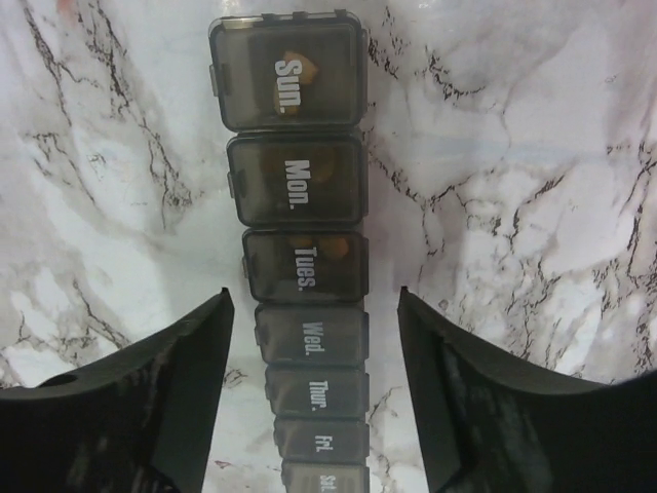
Q1. How far apart are the fingertips and the grey pill box at pixel 291,72?
[a] 8.0 cm
[b] 3.7 cm
A1. [a] 8.0 cm

